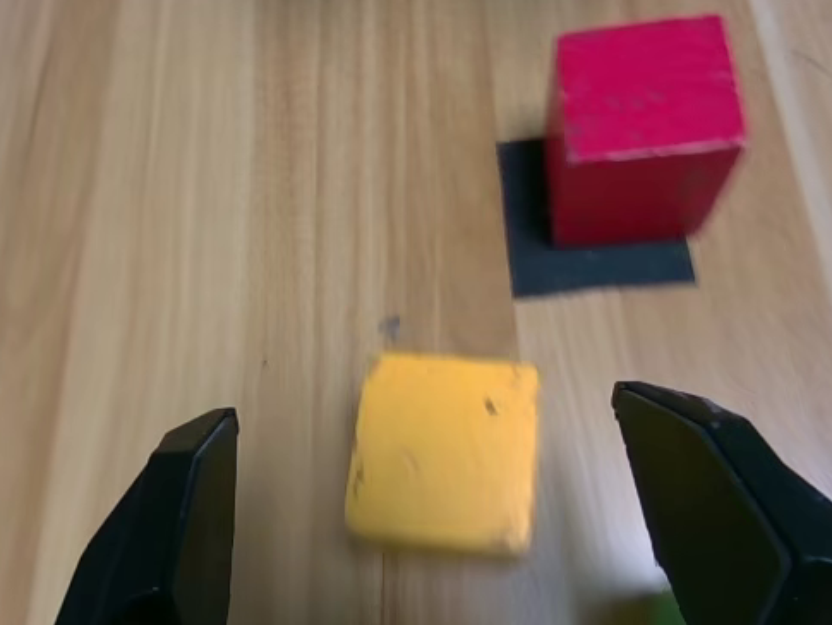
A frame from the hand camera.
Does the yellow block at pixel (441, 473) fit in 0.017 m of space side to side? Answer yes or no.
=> no
